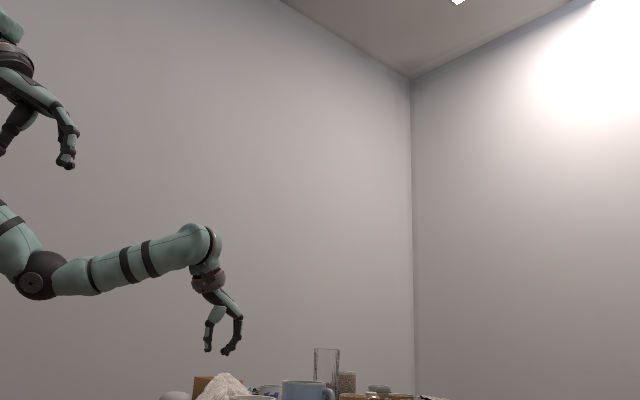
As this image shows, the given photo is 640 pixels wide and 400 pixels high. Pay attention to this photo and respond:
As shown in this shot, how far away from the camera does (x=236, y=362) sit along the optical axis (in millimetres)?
2148

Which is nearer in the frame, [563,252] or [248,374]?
[248,374]

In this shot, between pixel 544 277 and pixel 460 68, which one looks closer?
pixel 544 277

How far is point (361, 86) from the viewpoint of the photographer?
319.8cm

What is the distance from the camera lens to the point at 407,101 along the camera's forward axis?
3.537 metres

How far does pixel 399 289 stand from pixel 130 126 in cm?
192.7

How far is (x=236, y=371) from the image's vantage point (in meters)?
2.139

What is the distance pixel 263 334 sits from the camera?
2275mm

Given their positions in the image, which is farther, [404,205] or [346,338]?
[404,205]

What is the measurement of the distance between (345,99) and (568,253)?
1626 millimetres

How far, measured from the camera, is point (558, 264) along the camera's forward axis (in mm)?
2433

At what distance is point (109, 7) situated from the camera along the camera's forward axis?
82.41 inches

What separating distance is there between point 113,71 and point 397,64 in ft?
6.840

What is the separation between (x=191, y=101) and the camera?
2276 millimetres

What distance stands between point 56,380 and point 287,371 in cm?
105.6

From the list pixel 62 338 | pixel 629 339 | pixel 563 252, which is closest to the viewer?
pixel 62 338

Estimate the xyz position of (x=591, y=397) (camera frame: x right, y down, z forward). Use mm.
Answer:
(1298, 944, 2176)

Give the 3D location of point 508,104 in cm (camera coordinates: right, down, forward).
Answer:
(119.6, -60.6, 288.9)

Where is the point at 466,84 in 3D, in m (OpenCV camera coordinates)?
(1.023, -0.806, 3.179)

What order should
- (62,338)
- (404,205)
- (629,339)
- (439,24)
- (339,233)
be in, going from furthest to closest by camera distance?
(404,205) → (439,24) → (339,233) → (629,339) → (62,338)

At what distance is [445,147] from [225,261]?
1784 millimetres

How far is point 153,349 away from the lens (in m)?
1.913

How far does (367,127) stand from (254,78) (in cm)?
92.4
